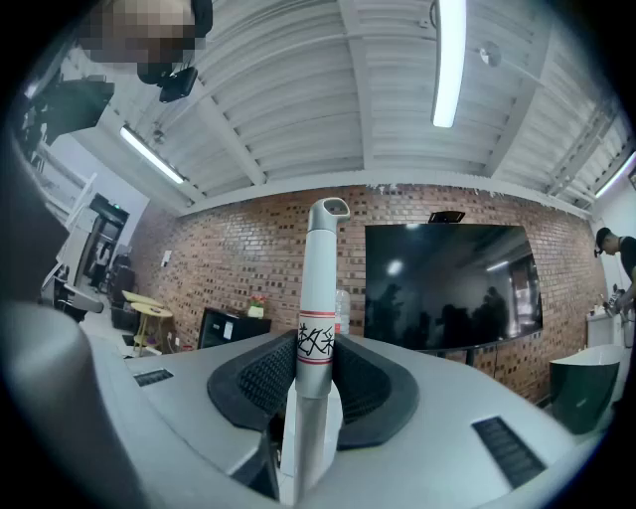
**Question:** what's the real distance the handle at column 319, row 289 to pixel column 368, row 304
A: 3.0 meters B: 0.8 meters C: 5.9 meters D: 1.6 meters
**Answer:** B

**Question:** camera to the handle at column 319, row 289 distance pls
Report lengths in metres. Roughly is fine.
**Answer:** 0.1 meters

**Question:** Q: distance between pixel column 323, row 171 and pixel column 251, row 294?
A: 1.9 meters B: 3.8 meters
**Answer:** A

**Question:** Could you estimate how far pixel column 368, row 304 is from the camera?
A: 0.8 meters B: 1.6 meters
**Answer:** A

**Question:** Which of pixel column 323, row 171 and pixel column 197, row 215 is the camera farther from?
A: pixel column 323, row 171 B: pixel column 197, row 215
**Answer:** B

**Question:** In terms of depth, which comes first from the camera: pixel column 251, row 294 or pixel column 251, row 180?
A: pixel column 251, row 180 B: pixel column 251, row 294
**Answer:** B

